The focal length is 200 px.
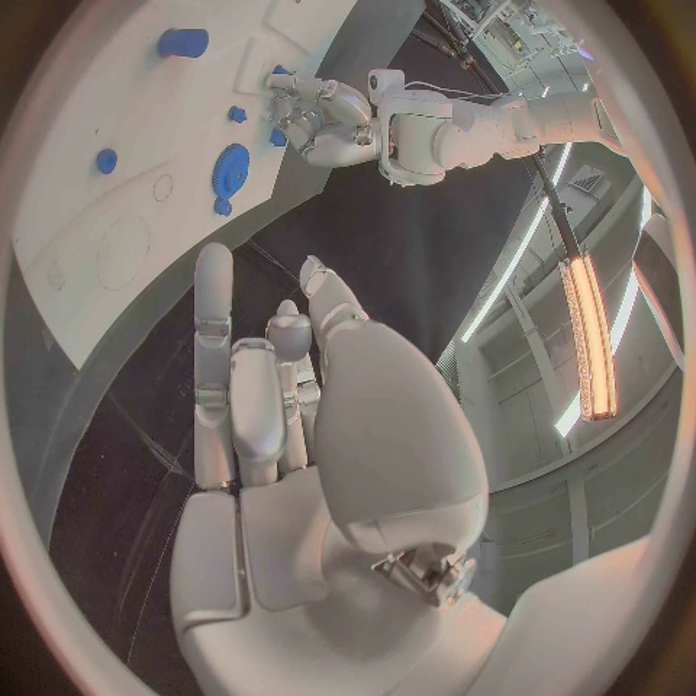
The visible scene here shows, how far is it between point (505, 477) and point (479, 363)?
4.255 feet

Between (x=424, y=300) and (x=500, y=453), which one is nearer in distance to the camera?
(x=424, y=300)

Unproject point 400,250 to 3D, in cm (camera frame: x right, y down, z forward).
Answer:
(31.4, -41.4, 95.7)

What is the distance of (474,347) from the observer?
2.346 metres

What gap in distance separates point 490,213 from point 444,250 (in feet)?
1.187

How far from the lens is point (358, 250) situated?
96.6cm

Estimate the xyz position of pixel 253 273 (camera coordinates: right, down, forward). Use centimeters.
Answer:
(-41.6, -28.3, 84.4)

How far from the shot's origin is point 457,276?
1.006 m

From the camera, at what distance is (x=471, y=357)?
2.173 meters

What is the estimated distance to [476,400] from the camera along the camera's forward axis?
187.2 centimetres

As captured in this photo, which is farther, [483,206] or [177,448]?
[483,206]

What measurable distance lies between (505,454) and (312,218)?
306.8 cm

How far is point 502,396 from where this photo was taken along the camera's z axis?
2.205m

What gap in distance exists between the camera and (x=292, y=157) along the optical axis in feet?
1.054

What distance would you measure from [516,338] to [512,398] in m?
0.671

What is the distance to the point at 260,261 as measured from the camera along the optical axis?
89.6 cm

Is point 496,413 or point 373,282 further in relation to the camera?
point 496,413

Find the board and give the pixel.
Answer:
[73, 247]
